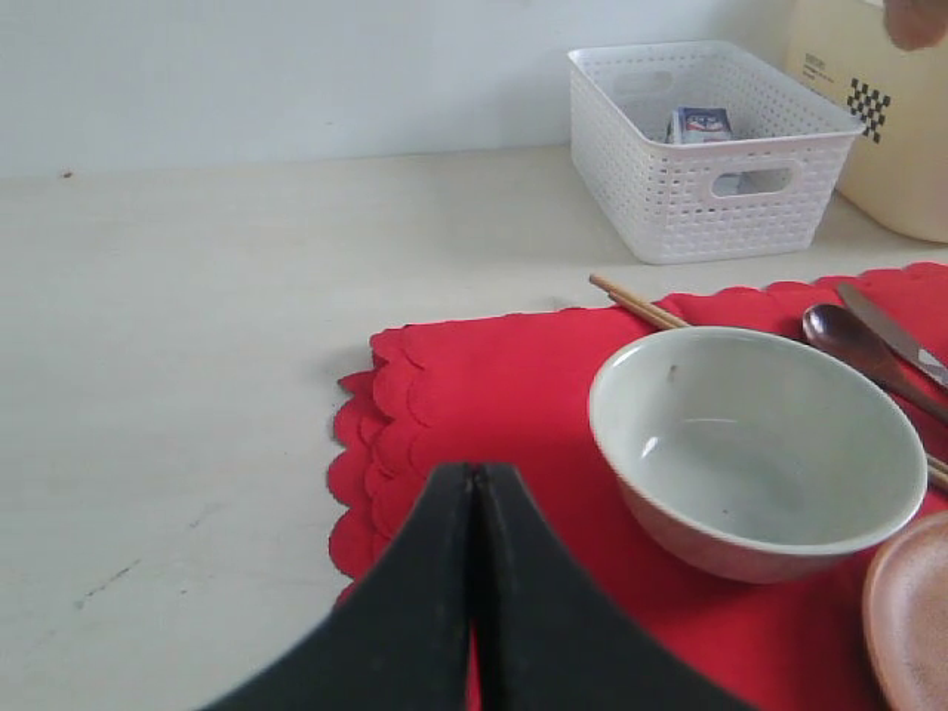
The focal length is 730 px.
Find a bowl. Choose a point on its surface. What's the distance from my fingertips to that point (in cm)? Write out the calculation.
Where the fingertips would meet: pixel (481, 517), depth ≈ 12.0 cm
Bowl: pixel (765, 462), depth ≈ 34.6 cm
Forward = object depth − fingertip depth = 34.6 − 12.0 = 22.6 cm
Right of the fingertips ≈ 13.7 cm
Down from the fingertips ≈ 3.4 cm
Distance = √(forward² + right² + down²) = √(22.6² + 13.7² + 3.4²) = 26.6 cm
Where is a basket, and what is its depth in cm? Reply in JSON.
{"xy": [656, 191], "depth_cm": 46.7}
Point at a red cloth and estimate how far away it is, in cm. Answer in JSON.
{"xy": [492, 388], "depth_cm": 39.0}
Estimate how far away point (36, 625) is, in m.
0.29
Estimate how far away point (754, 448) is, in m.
0.35
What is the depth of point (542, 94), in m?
0.65
